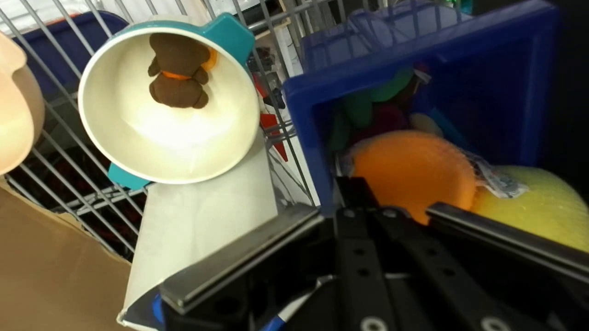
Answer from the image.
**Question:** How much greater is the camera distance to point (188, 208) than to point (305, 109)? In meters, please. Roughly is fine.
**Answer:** Roughly 0.10 metres.

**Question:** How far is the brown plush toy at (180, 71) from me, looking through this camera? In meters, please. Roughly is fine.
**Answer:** Roughly 0.25 metres.

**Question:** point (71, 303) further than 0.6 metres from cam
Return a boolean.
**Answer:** False

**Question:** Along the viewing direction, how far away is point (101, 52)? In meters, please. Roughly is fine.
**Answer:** Roughly 0.21 metres.

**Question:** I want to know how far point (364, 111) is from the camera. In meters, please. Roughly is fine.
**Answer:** Roughly 0.25 metres.

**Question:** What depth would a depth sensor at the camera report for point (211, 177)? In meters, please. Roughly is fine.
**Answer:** Roughly 0.28 metres.

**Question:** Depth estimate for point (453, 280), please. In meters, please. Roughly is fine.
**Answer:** Roughly 0.08 metres.

